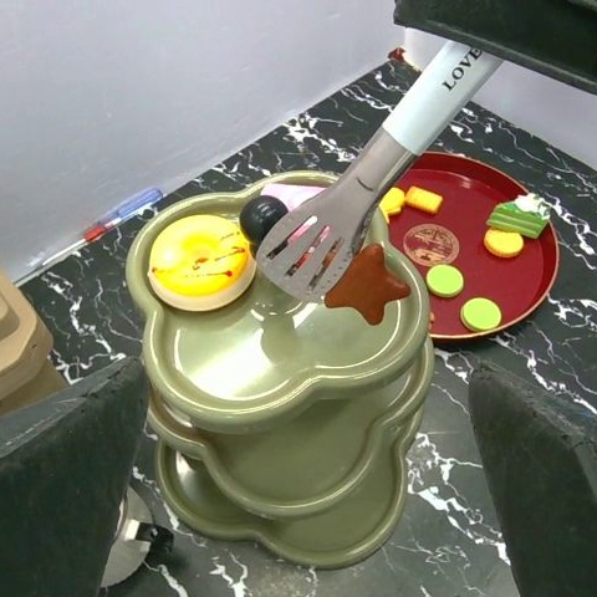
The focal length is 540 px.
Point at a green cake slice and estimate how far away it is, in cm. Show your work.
Position in the image: (520, 217)
Edges: (496, 206), (548, 220)
Apparent size = √((548 − 496)² + (220 − 206)²) = 54 px
Real size ≈ 6.6 cm
Distance from the camera = focal length × real size / apparent size = 540 × 6.6 / 54 = 66.0 cm
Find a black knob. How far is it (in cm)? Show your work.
Position in the image: (264, 210)
Edges: (245, 235), (274, 198)
Apparent size = √((274 − 245)² + (235 − 198)²) = 47 px
Real size ≈ 2.6 cm
Distance from the camera = focal length × real size / apparent size = 540 × 2.6 / 47 = 29.9 cm
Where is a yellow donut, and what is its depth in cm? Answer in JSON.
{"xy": [202, 266], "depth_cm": 33.6}
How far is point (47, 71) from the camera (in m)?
0.576
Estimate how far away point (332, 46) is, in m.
0.837
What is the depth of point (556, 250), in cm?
64.9
